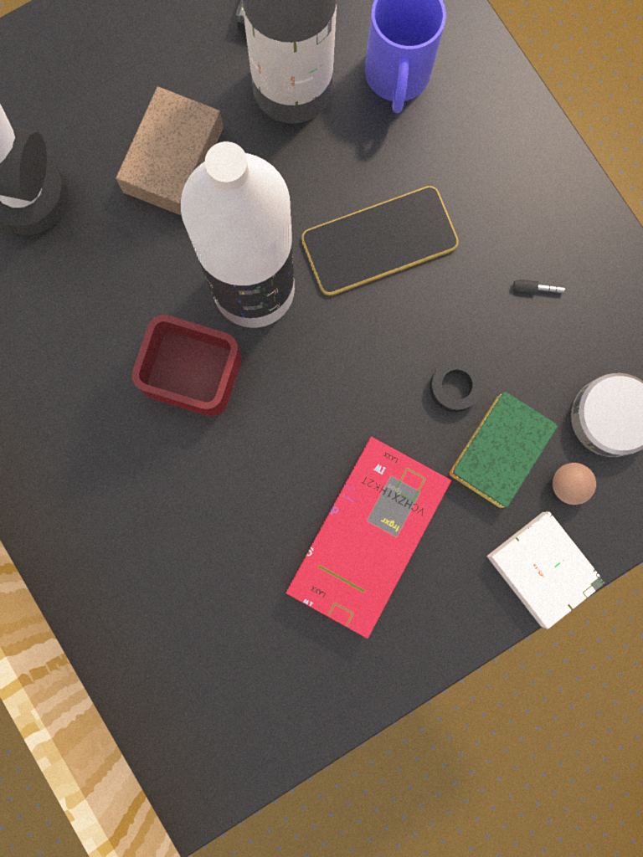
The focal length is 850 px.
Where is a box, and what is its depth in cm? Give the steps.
Position in the image: (168, 148)
Edges: (147, 201), (193, 101)
Size in pixels = √((193 − 147)² + (201 − 101)²) = 110 px
Real size ≈ 11.6 cm
Depth = focal length × real size / size in pixels = 850 × 11.6 / 110 = 89.6 cm
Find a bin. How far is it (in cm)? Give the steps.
Position in the image: (187, 365)
Edges: (139, 350), (235, 379)
Size in pixels = √((235 − 139)² + (379 − 350)²) = 100 px
Real size ≈ 9.9 cm
Depth = focal length × real size / size in pixels = 850 × 9.9 / 100 = 84.2 cm
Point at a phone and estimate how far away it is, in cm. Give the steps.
Position in the image: (379, 240)
Edges: (311, 265), (448, 215)
Size in pixels = √((448 − 311)² + (265 − 215)²) = 146 px
Real size ≈ 15.8 cm
Depth = focal length × real size / size in pixels = 850 × 15.8 / 146 = 92.0 cm
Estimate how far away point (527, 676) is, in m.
1.731
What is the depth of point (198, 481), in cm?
88.4
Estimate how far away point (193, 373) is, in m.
0.895
